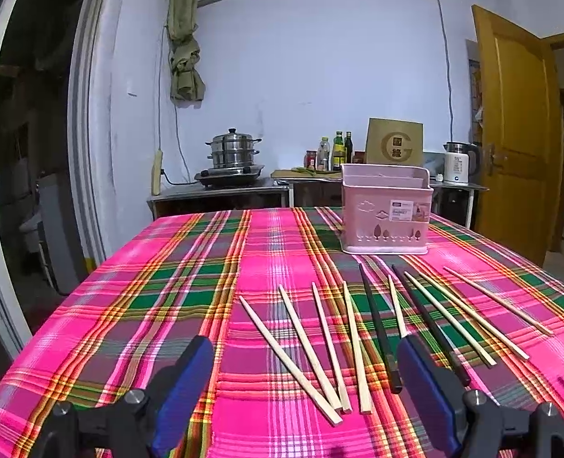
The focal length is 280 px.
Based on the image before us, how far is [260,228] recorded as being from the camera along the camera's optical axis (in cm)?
59.3

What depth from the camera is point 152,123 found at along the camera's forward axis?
1322mm

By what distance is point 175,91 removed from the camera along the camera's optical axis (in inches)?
60.58

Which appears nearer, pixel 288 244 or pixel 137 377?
pixel 137 377

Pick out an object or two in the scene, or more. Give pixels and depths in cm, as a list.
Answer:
- table (124, 315): 28.3 cm
- steel steamer pot (232, 150): 145.0 cm
- empty-looking pink utensil basket (385, 209): 41.5 cm

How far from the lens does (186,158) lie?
1777mm

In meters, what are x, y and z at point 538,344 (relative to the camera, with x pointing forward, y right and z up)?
(0.176, 0.258, -0.107)

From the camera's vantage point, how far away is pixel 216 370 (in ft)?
0.668

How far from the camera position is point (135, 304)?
0.310 m

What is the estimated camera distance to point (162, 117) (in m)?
1.421

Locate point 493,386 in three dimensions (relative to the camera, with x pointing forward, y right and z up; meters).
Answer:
(0.149, 0.166, -0.119)

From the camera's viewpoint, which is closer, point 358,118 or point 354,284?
point 354,284

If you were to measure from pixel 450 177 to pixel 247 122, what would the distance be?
1.251m

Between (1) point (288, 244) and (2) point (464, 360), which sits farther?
(1) point (288, 244)

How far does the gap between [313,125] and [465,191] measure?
1.002 meters

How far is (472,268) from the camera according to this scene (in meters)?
0.356

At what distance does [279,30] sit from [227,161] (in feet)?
3.231

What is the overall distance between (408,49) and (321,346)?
6.586 feet
